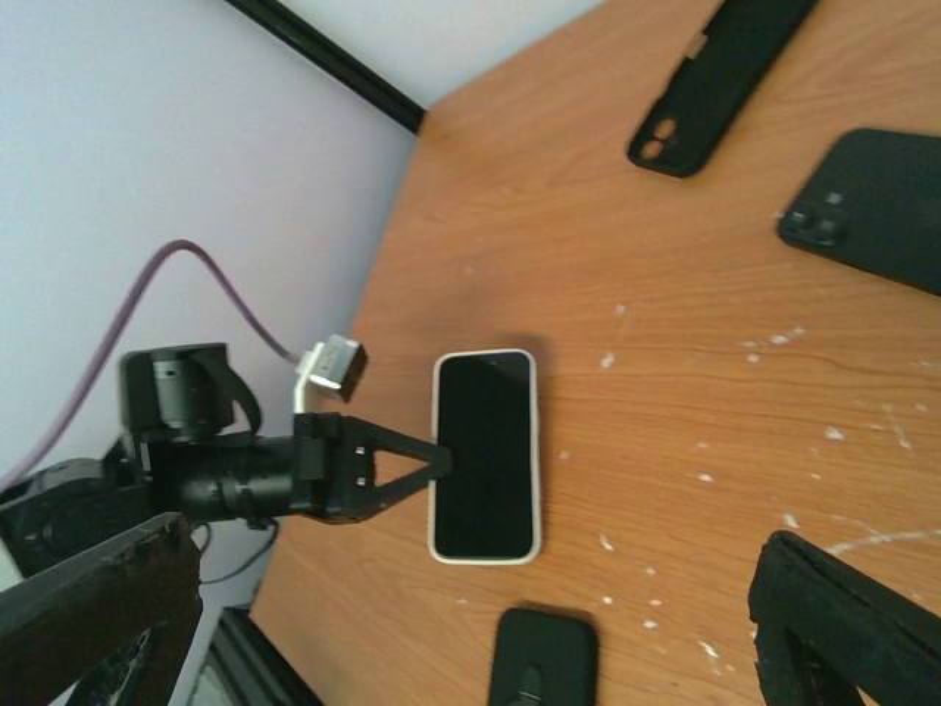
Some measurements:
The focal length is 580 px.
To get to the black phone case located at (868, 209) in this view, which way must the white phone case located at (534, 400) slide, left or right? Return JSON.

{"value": "right"}

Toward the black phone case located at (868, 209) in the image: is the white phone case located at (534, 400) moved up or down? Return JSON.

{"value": "up"}

